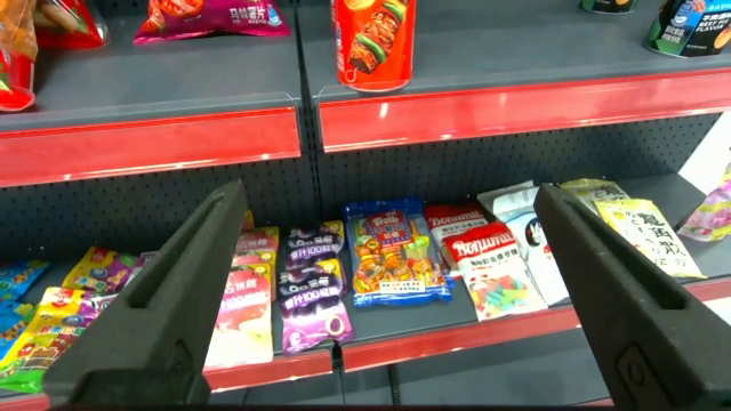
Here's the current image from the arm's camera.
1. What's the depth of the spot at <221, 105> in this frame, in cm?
It's 27.7 centimetres away.
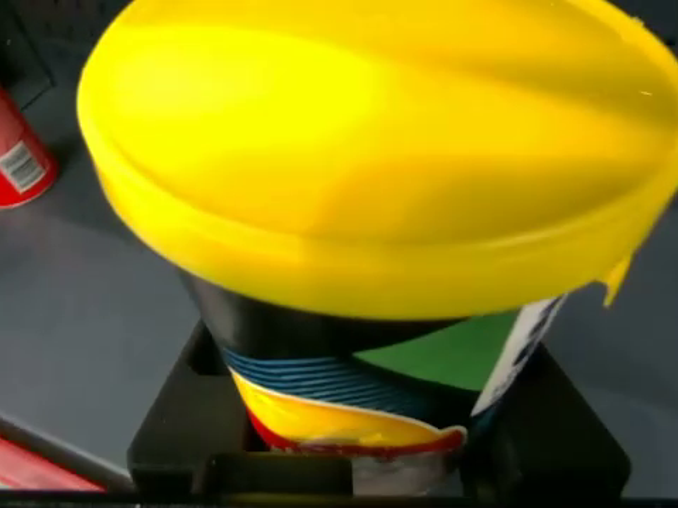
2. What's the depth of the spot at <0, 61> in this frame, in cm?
It's 44.7 centimetres away.
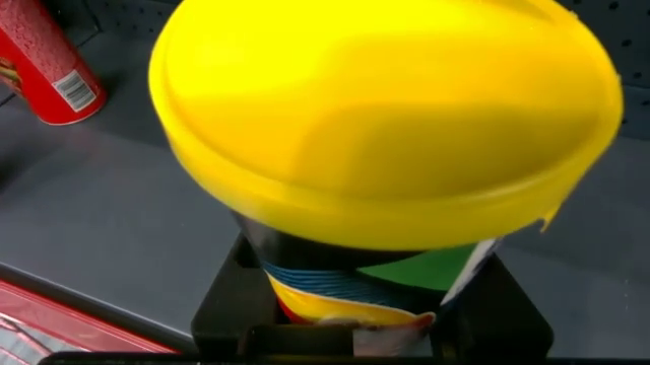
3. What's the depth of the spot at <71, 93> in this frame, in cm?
It's 30.4 centimetres away.
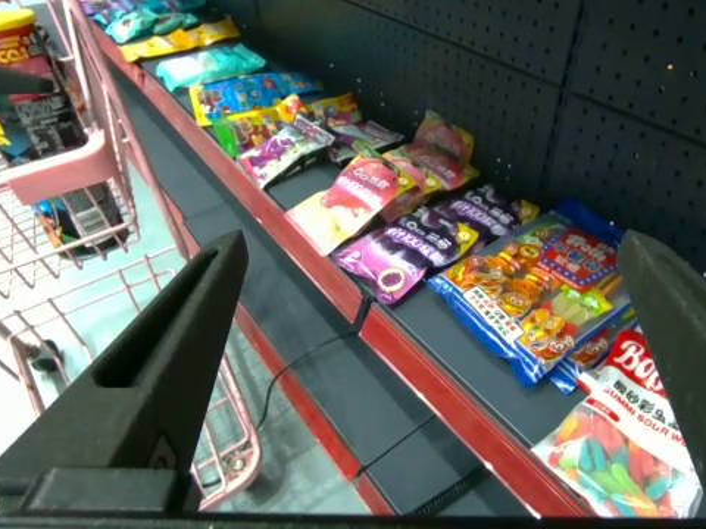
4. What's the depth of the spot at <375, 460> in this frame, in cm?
It's 84.5 centimetres away.
